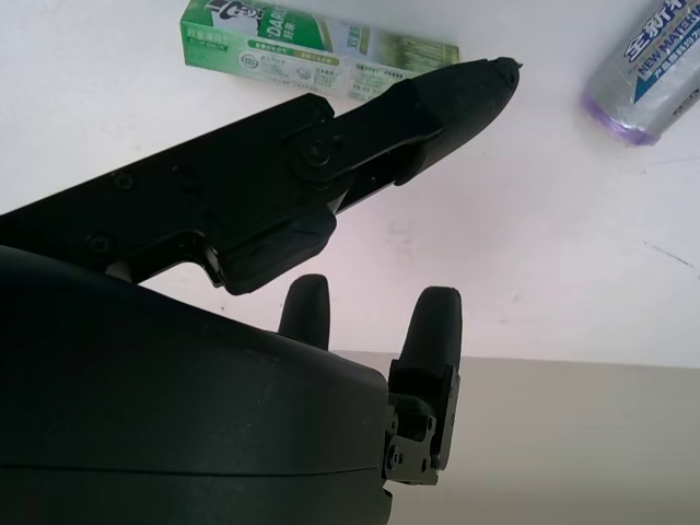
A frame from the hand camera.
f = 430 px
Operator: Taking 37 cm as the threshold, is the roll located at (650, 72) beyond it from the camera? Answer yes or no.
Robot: No.
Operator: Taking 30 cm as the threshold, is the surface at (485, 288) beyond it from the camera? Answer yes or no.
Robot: Yes.
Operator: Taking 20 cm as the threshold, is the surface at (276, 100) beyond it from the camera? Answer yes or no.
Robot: Yes.
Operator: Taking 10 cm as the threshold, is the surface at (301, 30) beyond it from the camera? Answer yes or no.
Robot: Yes.
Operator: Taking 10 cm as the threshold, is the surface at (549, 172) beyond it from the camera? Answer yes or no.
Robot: Yes.
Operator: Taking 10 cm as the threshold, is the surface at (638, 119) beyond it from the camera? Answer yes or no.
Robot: Yes.
